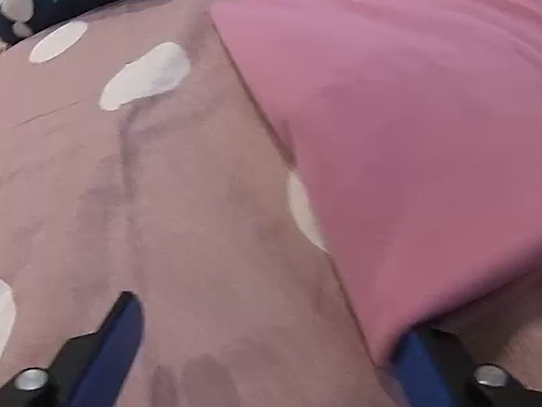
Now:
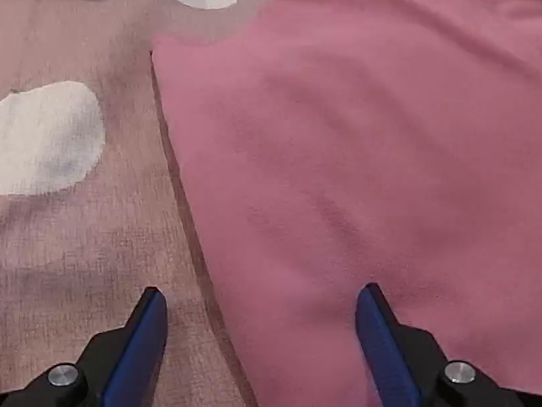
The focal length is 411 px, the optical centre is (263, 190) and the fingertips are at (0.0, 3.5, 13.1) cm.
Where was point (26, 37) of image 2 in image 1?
[130, 36]
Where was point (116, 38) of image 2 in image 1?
[187, 15]
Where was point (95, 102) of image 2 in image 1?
[181, 49]
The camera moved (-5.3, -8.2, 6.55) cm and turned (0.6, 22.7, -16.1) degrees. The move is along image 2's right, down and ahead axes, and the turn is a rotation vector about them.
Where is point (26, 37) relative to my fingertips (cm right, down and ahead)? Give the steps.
Same point in image 1: (130, 36)
Lens distortion: significant, but it mostly cancels in the depth
Without the rotation = (130, 36) rotated by (-0.6, -22.7, 16.1) degrees = (-20, -56)
Disparity in y = -56 − 37 = -93 px
Pixels from centre = -56 − 190 = -246 px
Depth = (focal length × move down − pixels from centre × move ahead) ÷ disparity = (411 × (-8.2) − (-246) × 6.55) ÷ (-93) = (-3370.2 − (-1611.3)) ÷ (-93) = -1758.9 ÷ (-93) = 18.9 cm
Right of the camera ≈ -13.1 cm
Down from the camera ≈ -8.5 cm
Offset = (right, down, depth) − fingertips = (-13.1, -8.5, 18.9) − (0.0, 3.5, 13.1) = (-13.1, -12.0, 5.8) cm
Between the fingers? no
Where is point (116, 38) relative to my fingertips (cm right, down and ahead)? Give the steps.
Same point in image 1: (187, 15)
Lens distortion: too large to triangulate
Estimated depth ≈ 20.2 cm
Right of the camera ≈ -8.0 cm
Down from the camera ≈ -8.2 cm
Offset = (right, down, depth) − fingertips = (-8.0, -8.2, 20.2) − (0.0, 3.5, 13.1) = (-8.0, -11.7, 7.1) cm
Between the fingers? no
